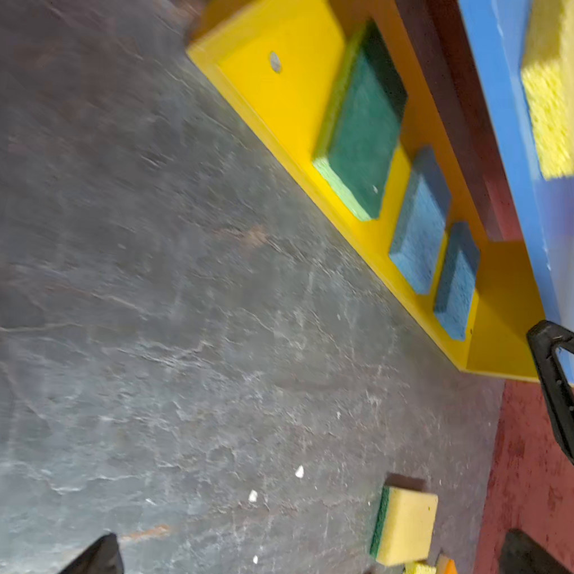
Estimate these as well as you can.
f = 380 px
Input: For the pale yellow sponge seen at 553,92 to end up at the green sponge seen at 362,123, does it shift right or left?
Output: Left.
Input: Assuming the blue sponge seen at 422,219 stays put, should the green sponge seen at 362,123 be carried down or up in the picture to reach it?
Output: Down.
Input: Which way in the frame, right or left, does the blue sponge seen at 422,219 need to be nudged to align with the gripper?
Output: Left.
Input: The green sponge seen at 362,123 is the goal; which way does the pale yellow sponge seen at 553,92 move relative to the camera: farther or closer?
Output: Farther.
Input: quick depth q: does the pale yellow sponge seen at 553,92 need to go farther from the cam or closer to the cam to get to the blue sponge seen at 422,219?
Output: Farther.
